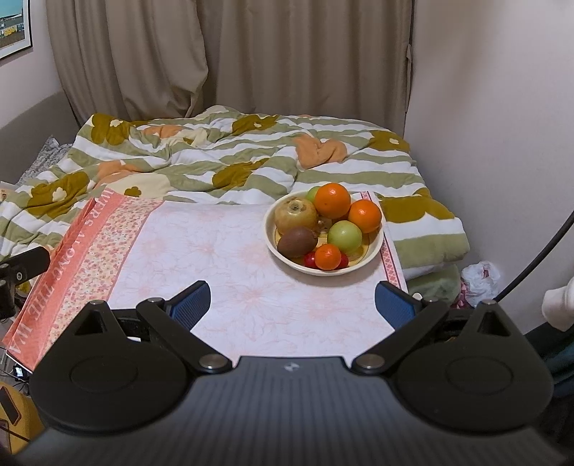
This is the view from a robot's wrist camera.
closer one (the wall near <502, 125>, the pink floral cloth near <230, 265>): pink floral cloth
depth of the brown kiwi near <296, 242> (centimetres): 39.3
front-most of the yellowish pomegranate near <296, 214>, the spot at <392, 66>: yellowish pomegranate near <296, 214>
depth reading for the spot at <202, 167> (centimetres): 96.0
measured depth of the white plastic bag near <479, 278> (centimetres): 68.3
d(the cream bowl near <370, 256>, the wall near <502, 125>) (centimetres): 66.5
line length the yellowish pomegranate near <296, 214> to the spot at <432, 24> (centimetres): 116.5
